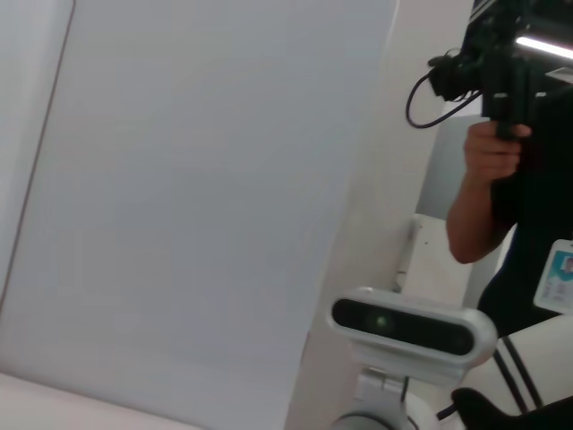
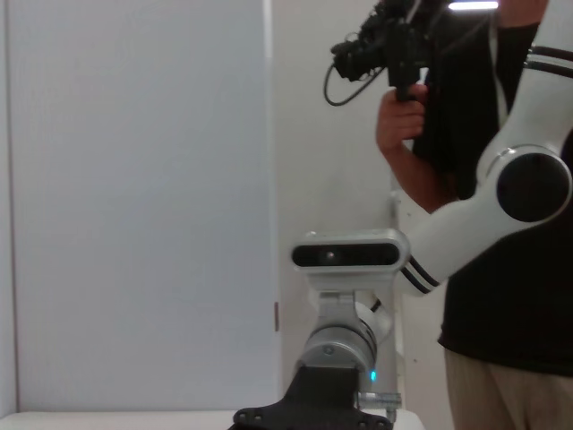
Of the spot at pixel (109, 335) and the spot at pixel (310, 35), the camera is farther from the spot at pixel (310, 35).
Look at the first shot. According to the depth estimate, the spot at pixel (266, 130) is 0.658 m from the camera.
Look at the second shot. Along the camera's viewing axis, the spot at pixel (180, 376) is 0.782 m out.
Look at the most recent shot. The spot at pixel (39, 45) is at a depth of 0.785 m.
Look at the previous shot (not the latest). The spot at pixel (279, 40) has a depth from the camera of 0.652 m.
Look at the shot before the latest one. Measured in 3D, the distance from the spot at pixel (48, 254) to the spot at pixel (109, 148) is 0.149 m.
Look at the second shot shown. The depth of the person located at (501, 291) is 0.836 m.
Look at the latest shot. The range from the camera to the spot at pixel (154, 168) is 0.782 m.
